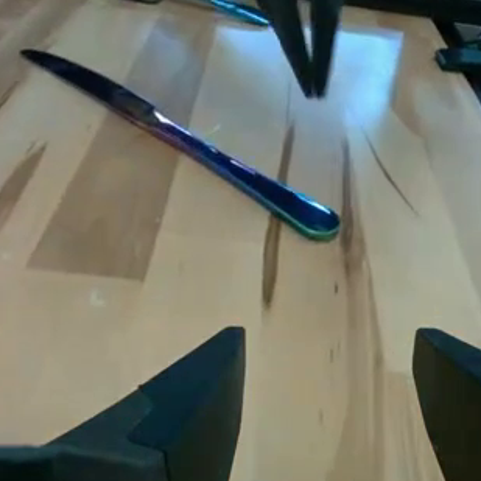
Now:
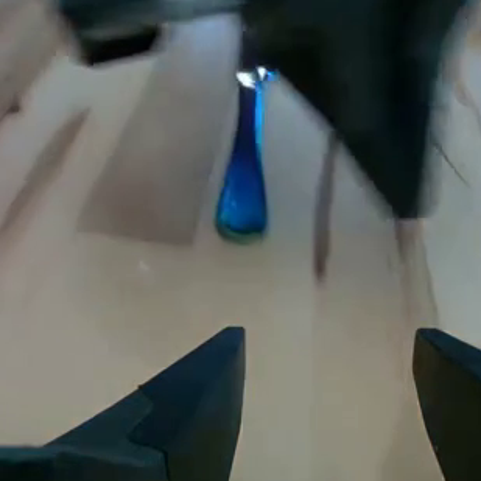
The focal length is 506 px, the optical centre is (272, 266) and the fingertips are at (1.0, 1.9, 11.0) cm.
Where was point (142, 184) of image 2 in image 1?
[97, 219]
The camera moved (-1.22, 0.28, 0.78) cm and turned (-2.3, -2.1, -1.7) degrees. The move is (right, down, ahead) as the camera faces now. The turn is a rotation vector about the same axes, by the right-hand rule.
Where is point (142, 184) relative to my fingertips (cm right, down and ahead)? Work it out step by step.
Same point in image 1: (97, 219)
Lens distortion: small
Without the rotation = (97, 219) rotated by (2.3, 2.1, 1.7) degrees = (118, 194)
Shift in x = 118 - 142 = -24 px
Pixels from centre = 118 - 272 = -154 px
Depth = (focal length * move right - pixels from centre * move ahead) / shift = (506 * (-1.22) - (-154) * 0.78) / (-24) = (-617.32 - (-120.12)) / (-24) = -497.2 / (-24) = 20.7 cm
Right of the camera = (x - centre x) * depth / focal length = (142 - 272) * 20.7 / 506 = -5.3 cm
Down from the camera = (y - centre y) * depth / focal length = (184 - 266) * 20.7 / 506 = -3.4 cm
From the fingertips = (right, down, depth) - fingertips = (-5.3, -3.4, 20.7) - (1.0, 1.9, 11.0) = (-6.3, -5.3, 9.7) cm
Between the fingers? no
